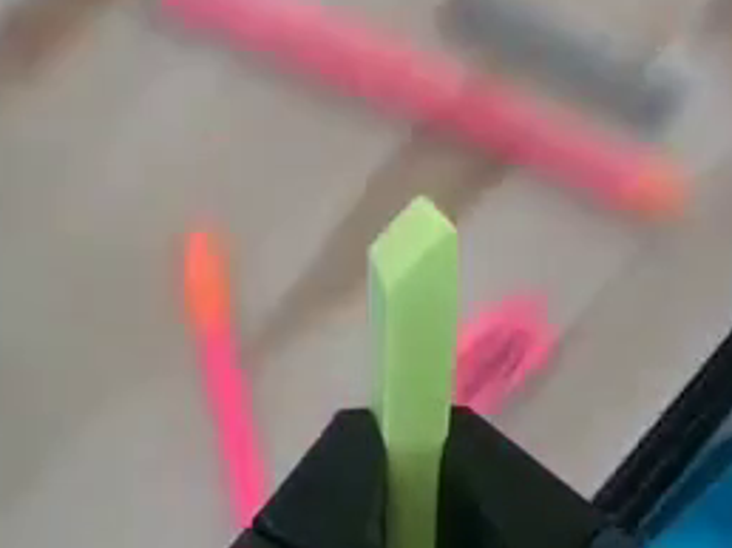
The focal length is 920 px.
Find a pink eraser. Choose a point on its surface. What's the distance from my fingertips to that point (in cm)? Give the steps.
Where the fingertips would meet: pixel (412, 459), depth ≈ 11.0 cm
Pink eraser: pixel (506, 342), depth ≈ 27.8 cm
Ahead = object depth - fingertip depth = 27.8 - 11.0 = 16.8 cm
Right of the fingertips ≈ 4.4 cm
Down from the fingertips ≈ -0.6 cm
Straight-line distance = sqrt(ahead^2 + right^2 + down^2) = sqrt(16.8^2 + 4.4^2 + (-0.6)^2) = 17.4 cm
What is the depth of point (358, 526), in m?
0.075
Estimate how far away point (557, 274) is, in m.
0.286
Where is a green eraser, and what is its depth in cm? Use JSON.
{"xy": [412, 259], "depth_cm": 8.8}
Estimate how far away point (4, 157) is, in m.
0.220
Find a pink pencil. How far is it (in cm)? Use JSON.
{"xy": [330, 49], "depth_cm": 24.8}
